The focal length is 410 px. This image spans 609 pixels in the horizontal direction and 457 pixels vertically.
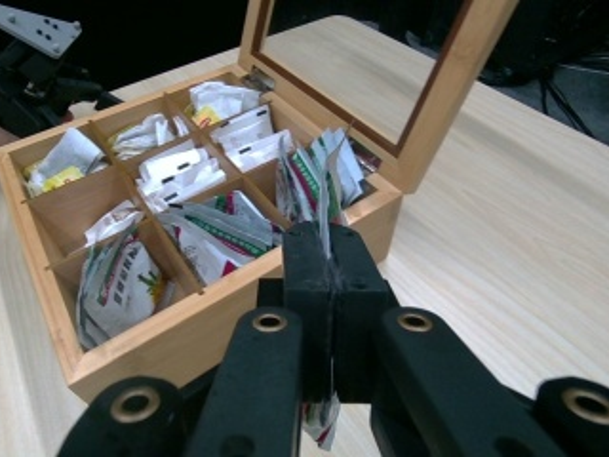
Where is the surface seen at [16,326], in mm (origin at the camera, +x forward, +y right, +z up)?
(293, -215, -73)

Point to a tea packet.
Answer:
(324, 204)

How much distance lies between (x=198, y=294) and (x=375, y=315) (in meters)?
0.17

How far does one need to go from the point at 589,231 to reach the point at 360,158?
21.6cm

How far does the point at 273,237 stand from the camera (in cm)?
25.7

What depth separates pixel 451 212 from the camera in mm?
377

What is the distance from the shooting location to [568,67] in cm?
188.6

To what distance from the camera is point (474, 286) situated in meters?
0.33

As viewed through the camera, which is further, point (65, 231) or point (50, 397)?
point (65, 231)

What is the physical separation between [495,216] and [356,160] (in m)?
0.15

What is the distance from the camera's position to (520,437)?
49 millimetres

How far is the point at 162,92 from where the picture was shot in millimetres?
370

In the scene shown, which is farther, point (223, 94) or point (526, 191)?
point (526, 191)

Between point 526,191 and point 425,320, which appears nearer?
point 425,320

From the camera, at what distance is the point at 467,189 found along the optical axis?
1.301 ft

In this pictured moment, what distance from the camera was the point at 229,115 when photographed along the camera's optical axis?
36.5 cm

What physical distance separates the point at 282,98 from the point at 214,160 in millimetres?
91

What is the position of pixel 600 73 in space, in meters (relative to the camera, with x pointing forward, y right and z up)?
(1.855, 1.277, 0.671)
